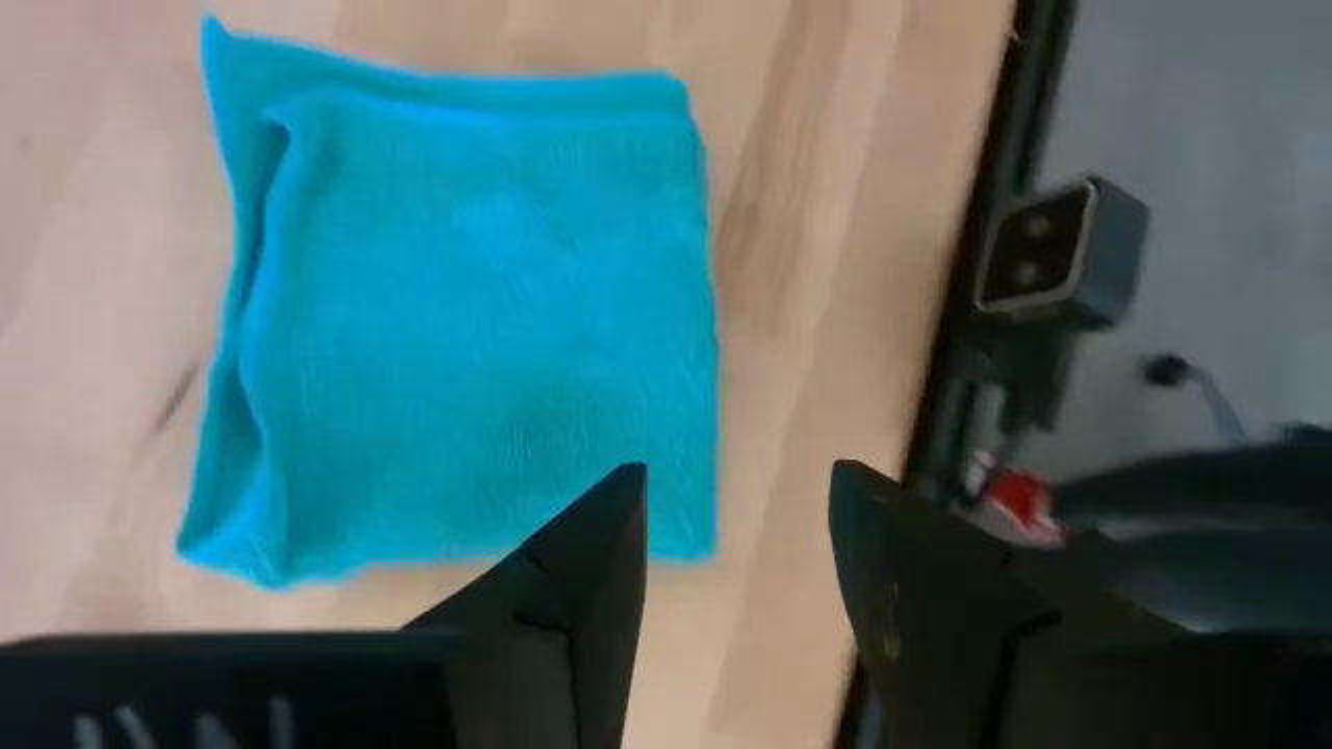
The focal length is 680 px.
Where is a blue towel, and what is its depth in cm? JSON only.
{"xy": [469, 344], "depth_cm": 20.8}
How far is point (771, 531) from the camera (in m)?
0.239
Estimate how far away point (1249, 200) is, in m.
1.451
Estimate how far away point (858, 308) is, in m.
0.257
